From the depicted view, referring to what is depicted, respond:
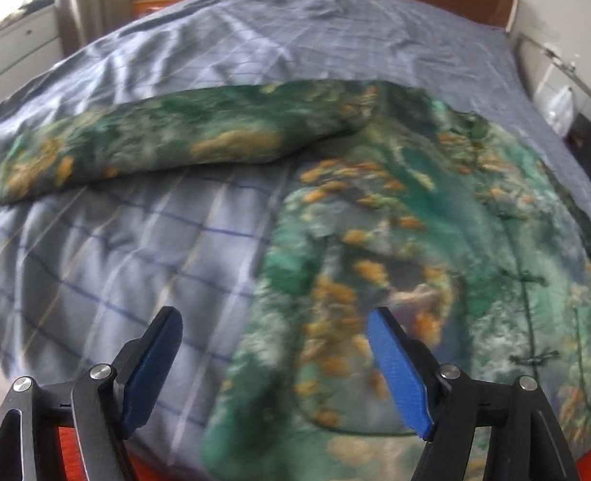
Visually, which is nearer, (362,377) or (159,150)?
(362,377)

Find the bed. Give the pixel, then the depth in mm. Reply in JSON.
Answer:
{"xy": [132, 213], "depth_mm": 258}

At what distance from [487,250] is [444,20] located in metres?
1.539

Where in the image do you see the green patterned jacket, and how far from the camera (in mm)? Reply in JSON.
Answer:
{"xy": [435, 260], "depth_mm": 252}

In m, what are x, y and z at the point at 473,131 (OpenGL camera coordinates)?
(0.343, 0.202, -0.465)

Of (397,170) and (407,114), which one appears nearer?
(397,170)

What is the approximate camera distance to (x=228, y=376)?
0.176m

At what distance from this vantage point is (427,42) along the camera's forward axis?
935 millimetres

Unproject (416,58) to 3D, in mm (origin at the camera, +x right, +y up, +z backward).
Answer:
(380, 547, -731)

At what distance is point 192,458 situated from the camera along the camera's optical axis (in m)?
0.154

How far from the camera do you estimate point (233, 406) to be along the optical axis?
0.160m

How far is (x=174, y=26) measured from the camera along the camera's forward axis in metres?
0.557

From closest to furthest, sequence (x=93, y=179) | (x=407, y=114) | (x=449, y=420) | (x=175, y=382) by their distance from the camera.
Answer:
(x=449, y=420), (x=175, y=382), (x=93, y=179), (x=407, y=114)

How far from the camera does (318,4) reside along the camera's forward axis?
93.7 cm

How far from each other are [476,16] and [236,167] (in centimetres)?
187.0

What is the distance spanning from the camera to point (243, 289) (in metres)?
0.234

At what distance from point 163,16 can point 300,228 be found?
90.1 centimetres

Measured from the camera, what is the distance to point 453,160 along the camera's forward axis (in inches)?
14.90

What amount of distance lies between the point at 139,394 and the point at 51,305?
201 millimetres
